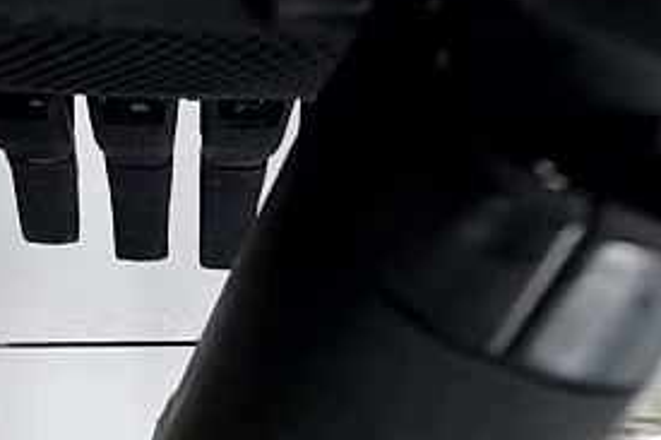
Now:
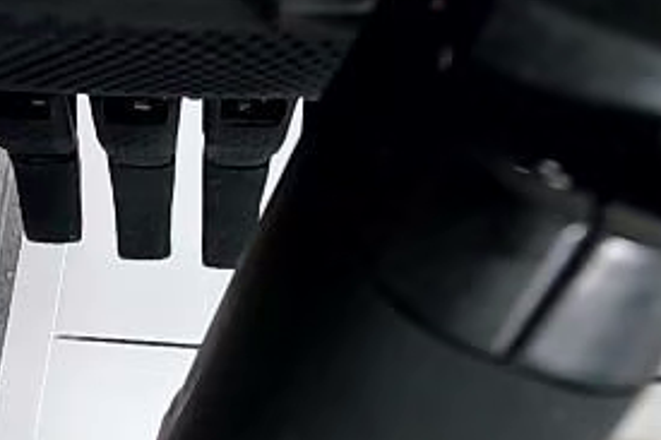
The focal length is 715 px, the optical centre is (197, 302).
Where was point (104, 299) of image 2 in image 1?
[24, 305]
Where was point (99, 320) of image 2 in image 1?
[22, 327]
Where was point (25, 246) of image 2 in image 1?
out of view
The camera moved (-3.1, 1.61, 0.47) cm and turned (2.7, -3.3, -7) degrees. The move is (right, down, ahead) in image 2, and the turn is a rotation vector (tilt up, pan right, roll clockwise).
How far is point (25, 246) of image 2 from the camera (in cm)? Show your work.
In image 1: out of view, so can't triangulate
Depth ≈ 67.3 cm
